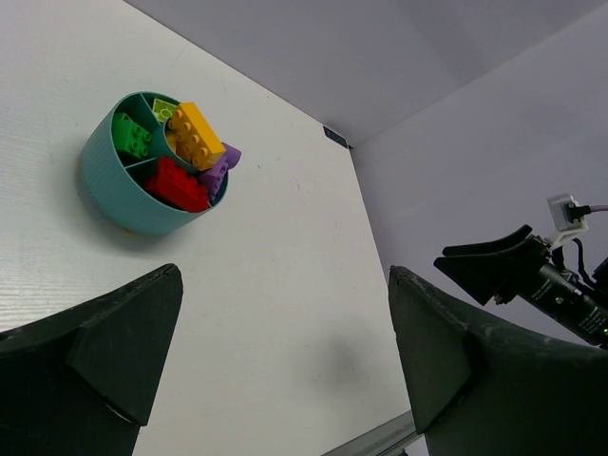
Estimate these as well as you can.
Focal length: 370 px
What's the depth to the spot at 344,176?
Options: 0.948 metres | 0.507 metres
0.948 metres

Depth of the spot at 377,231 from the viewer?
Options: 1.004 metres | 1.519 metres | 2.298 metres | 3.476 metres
1.004 metres

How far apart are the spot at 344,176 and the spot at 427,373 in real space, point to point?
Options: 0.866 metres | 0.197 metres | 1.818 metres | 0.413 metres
0.866 metres

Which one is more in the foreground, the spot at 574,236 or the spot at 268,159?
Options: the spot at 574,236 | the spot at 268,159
the spot at 574,236

